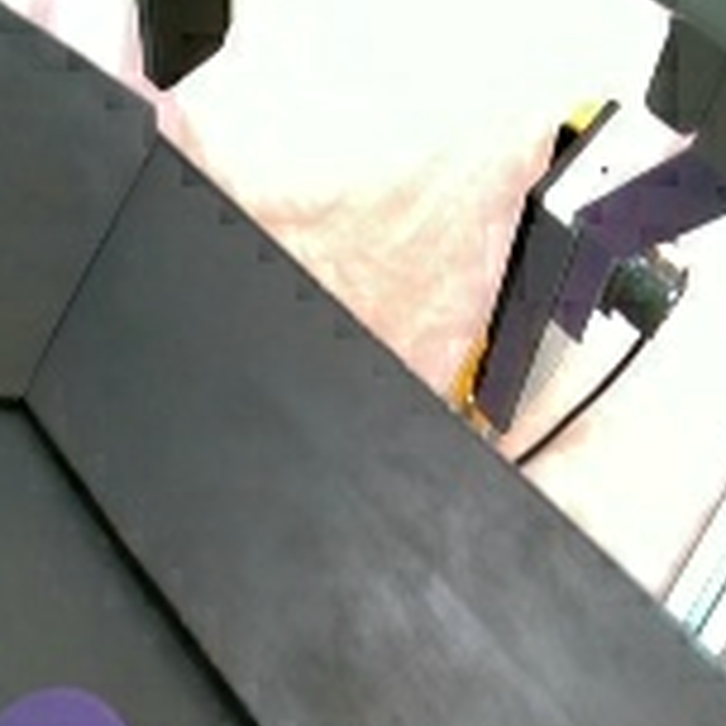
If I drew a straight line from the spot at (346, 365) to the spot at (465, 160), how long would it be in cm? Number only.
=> 16.5
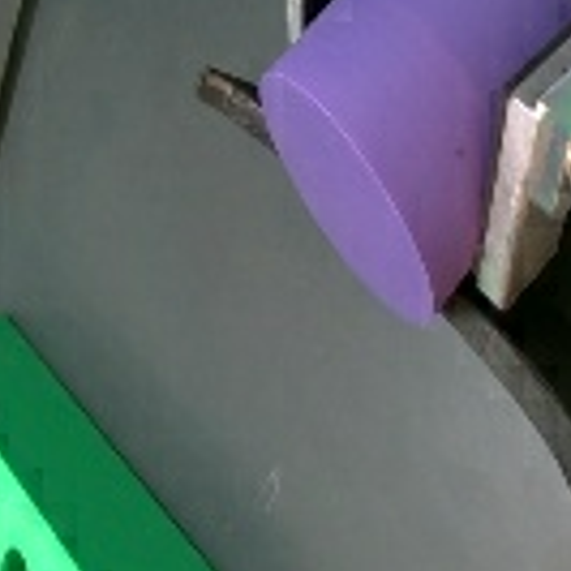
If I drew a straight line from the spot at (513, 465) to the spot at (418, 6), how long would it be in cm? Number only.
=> 12.1
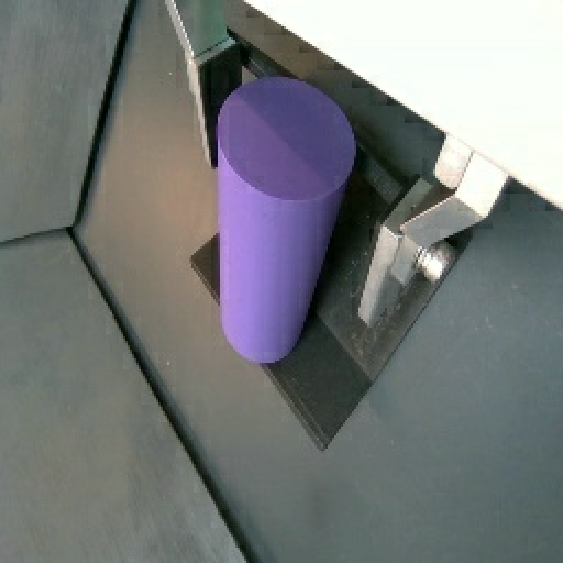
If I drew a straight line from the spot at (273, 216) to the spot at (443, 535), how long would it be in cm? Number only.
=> 16.7
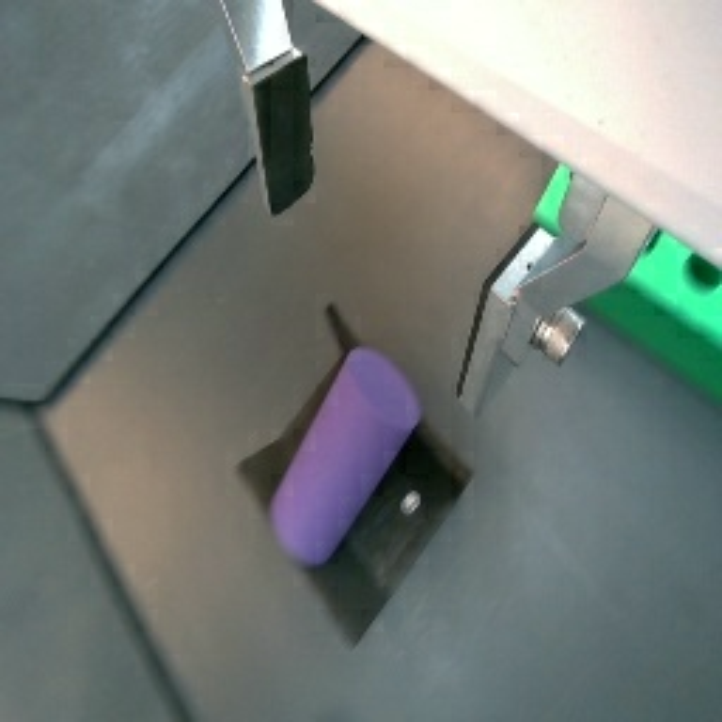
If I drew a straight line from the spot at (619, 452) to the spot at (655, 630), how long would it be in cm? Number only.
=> 8.6
